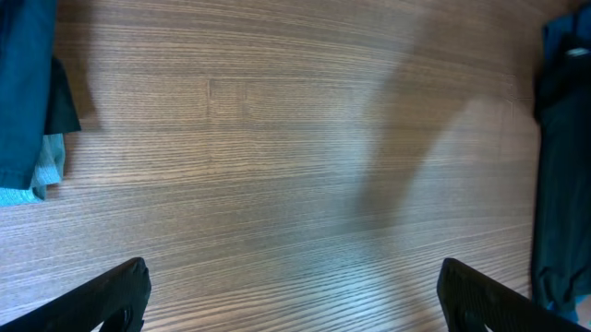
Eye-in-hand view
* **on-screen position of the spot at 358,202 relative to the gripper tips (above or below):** above
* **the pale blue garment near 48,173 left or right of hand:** left
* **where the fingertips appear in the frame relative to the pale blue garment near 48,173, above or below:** below
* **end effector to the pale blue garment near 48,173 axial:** 5.2 inches
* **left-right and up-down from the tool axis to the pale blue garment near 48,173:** left by 7.5 inches, down by 1.3 inches
